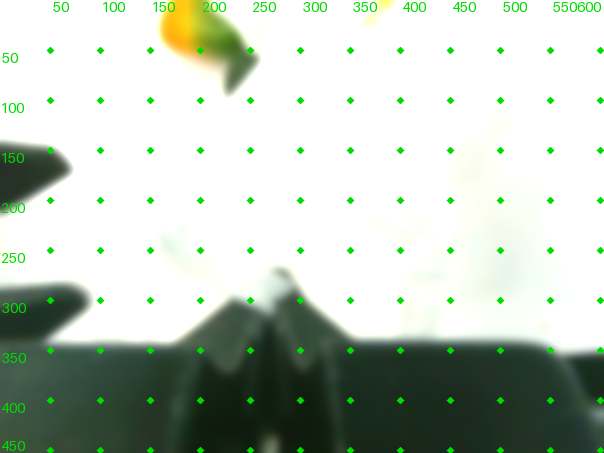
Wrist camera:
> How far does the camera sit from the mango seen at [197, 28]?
The mango seen at [197, 28] sits about 345 millimeters away.
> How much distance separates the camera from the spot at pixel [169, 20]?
353 millimeters, roughly.
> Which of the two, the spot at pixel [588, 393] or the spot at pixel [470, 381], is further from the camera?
The spot at pixel [588, 393], I'd say.
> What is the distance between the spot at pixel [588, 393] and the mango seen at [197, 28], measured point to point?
About 388 millimeters apart.
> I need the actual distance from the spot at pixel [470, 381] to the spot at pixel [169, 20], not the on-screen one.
398 millimeters or so.
